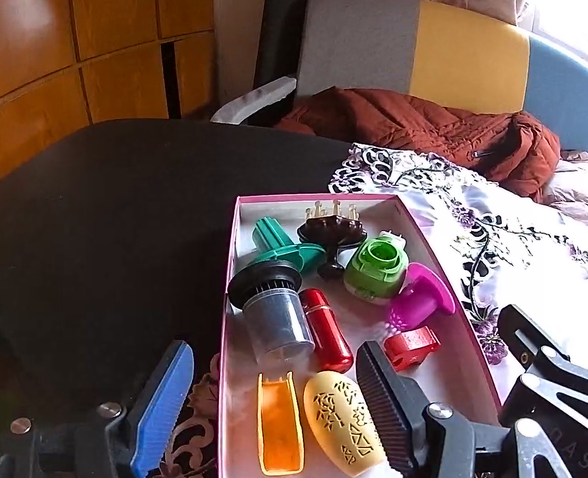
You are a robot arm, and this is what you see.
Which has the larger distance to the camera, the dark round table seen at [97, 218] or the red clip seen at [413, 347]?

the dark round table

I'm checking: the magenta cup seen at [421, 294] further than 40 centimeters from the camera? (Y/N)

N

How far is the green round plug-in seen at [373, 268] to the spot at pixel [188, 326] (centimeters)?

~16.3 centimeters

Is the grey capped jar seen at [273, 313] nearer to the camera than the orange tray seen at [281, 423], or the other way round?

the orange tray

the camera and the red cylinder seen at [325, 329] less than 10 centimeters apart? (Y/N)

N

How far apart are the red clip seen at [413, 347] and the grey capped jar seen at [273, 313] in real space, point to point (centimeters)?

~10.1 centimeters

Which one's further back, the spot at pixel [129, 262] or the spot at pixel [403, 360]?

the spot at pixel [129, 262]

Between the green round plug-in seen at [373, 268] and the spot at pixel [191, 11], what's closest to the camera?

the green round plug-in seen at [373, 268]

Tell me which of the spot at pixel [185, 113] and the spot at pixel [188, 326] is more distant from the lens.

the spot at pixel [185, 113]

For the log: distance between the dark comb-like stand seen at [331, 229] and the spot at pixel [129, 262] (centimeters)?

~21.2 centimeters

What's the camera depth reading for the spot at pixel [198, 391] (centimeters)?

~20.9 centimeters

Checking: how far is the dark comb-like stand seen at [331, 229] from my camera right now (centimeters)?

~28.4 centimeters

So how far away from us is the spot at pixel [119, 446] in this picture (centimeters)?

~5.7 centimeters

